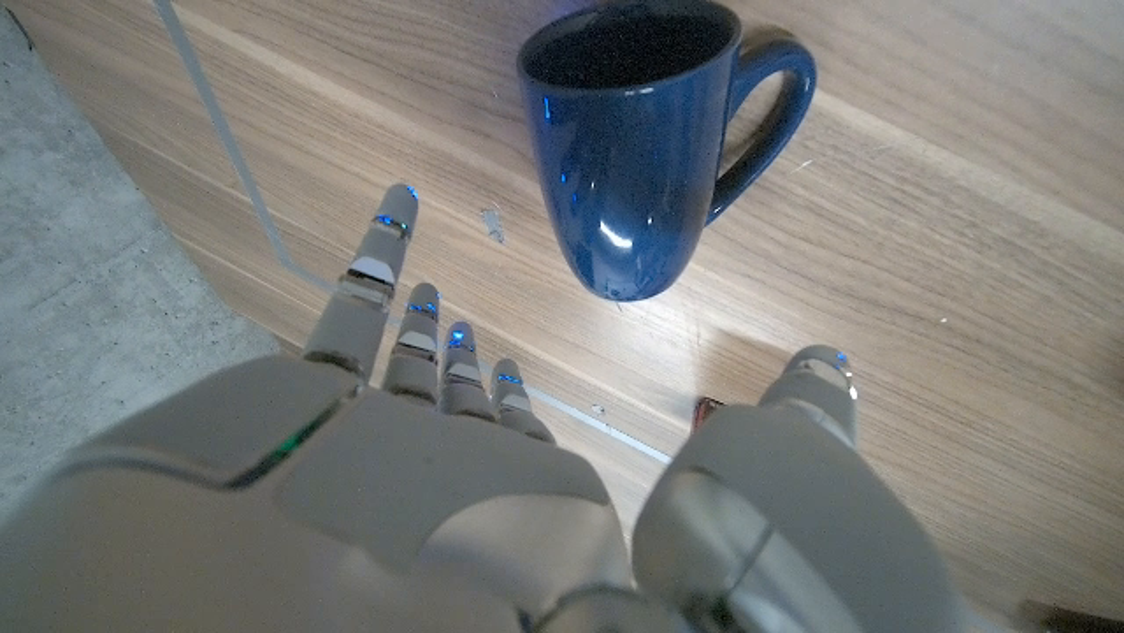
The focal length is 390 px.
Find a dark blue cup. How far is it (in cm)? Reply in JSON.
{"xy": [654, 187], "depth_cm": 15.1}
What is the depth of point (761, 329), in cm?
27.1
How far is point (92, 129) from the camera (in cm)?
44.4
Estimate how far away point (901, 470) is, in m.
0.312
